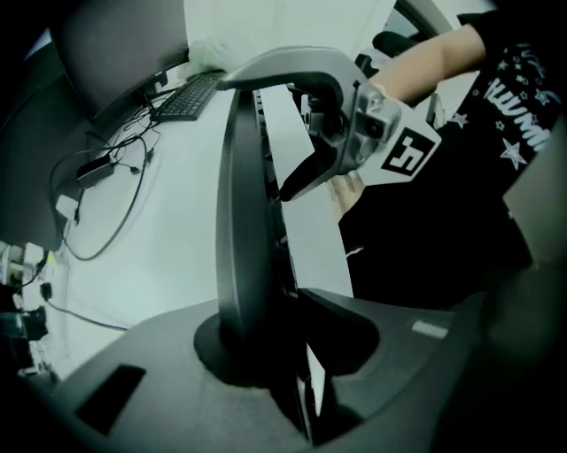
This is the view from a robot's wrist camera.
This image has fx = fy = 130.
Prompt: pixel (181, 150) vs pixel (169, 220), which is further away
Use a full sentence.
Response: Ranking pixel (181, 150) and pixel (169, 220) by depth, the farther comes out as pixel (181, 150).

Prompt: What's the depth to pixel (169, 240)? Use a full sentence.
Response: Looking through the camera, pixel (169, 240) is about 149 millimetres away.

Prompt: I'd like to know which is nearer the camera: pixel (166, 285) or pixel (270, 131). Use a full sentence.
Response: From the camera's viewpoint, the closer of pixel (166, 285) and pixel (270, 131) is pixel (166, 285).

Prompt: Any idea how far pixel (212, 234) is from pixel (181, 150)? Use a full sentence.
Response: Measured point to point, pixel (212, 234) and pixel (181, 150) are 198 millimetres apart.

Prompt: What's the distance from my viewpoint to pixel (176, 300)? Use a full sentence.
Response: From where the picture was taken, pixel (176, 300) is about 125 millimetres away.

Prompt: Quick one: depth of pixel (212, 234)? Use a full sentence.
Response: Pixel (212, 234) lies at roughly 165 millimetres from the camera.

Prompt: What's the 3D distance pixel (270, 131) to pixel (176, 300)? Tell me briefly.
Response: Straight-line distance, pixel (270, 131) to pixel (176, 300): 354 millimetres.

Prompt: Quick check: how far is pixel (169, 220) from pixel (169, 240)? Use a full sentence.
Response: A straight line from pixel (169, 220) to pixel (169, 240) would be 30 millimetres long.

